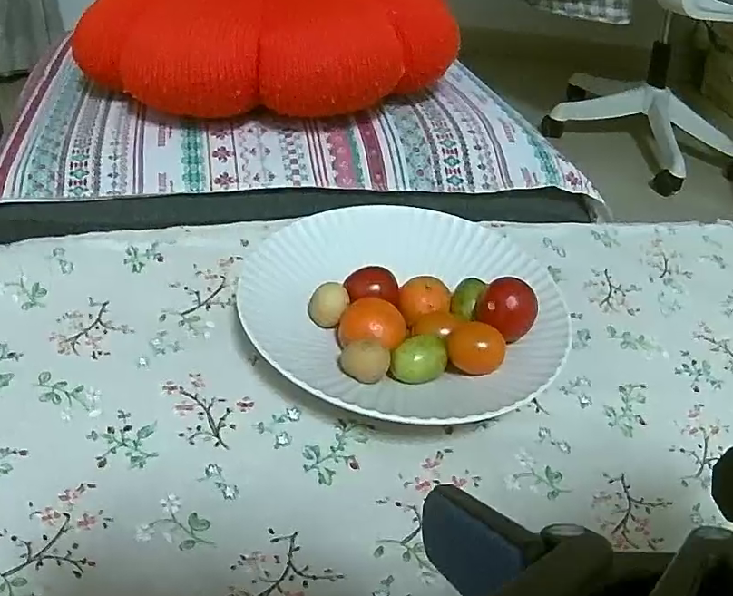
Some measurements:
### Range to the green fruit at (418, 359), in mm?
approx. 390 mm

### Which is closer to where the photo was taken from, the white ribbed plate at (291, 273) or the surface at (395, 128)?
the white ribbed plate at (291, 273)

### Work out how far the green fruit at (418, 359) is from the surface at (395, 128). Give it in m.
approx. 0.264 m

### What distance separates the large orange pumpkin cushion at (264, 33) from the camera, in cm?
approx. 50.4 cm

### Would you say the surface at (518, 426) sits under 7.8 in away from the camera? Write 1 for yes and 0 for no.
0

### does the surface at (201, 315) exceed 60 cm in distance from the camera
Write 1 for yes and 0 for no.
0

